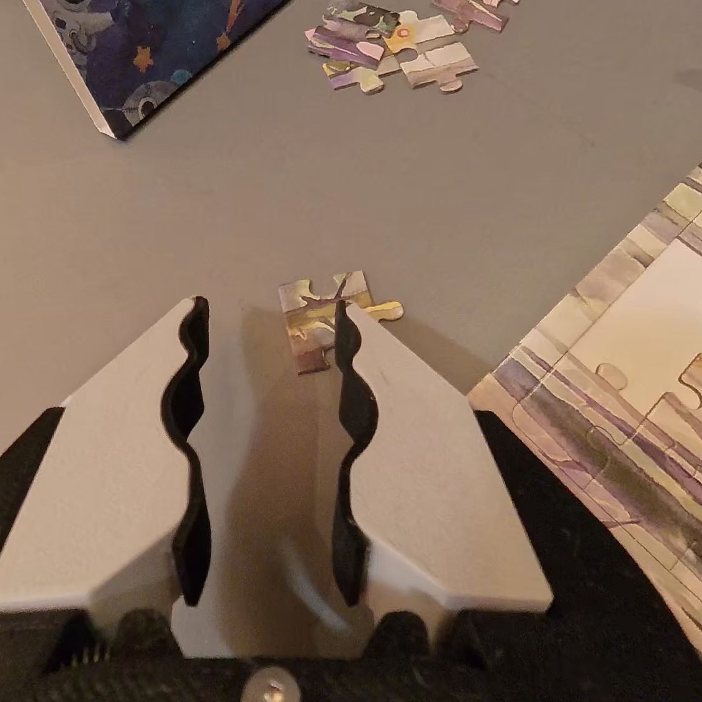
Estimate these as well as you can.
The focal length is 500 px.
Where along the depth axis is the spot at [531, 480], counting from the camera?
84 millimeters

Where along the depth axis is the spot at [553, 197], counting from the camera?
207 millimeters

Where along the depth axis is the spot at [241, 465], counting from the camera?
153 millimeters

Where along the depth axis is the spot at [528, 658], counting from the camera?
60 millimeters

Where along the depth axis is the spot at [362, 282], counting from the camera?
182 millimeters

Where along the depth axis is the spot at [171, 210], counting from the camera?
181 millimeters

